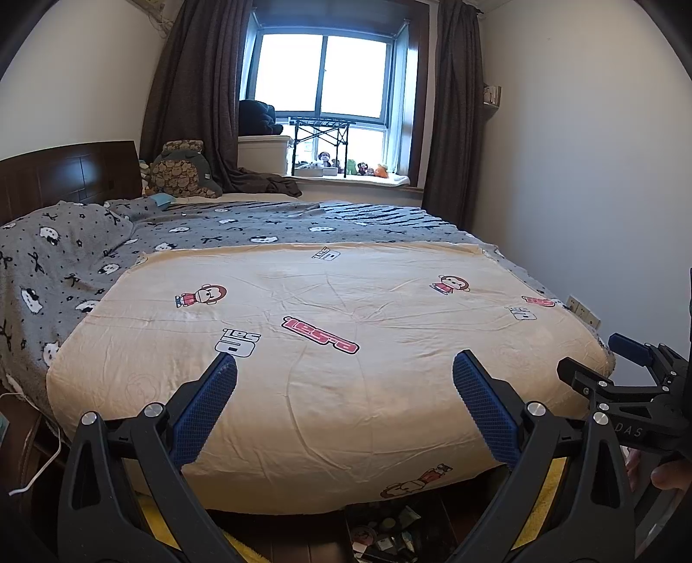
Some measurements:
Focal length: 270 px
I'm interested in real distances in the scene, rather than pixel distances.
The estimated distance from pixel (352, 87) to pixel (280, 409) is 2.793 meters.
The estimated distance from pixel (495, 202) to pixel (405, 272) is 1.534 meters.
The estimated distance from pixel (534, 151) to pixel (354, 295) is 1.644 meters.
